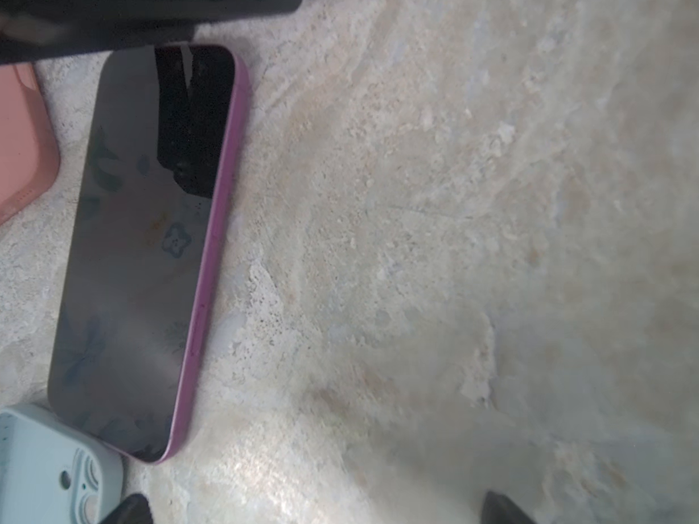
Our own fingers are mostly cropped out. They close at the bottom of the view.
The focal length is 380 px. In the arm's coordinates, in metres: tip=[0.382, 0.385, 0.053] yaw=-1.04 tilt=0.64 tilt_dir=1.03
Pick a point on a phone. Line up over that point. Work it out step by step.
Phone: at (172, 97)
Spot straight below the gripper: (348, 469)
Error right in the image ≈ -0.065 m
Error up in the image ≈ 0.127 m
Image right, in the arm's axes = (cos(yaw), sin(yaw)) = (cos(-1.04), sin(-1.04)) = (0.506, -0.862)
Image up, in the arm's axes = (-sin(yaw), cos(yaw)) = (0.862, 0.506)
Move = error right * image right + error up * image up = -0.065 * (0.506, -0.862) + 0.127 * (0.862, 0.506) = (0.077, 0.120) m
Goal = tip + move = (0.382, 0.385) + (0.077, 0.120) = (0.459, 0.505) m
Distance to move = sqrt(0.077^2 + 0.120^2) = 0.143 m
Lined up already (within 0.02 m)? 0.143 >= 0.02, so no
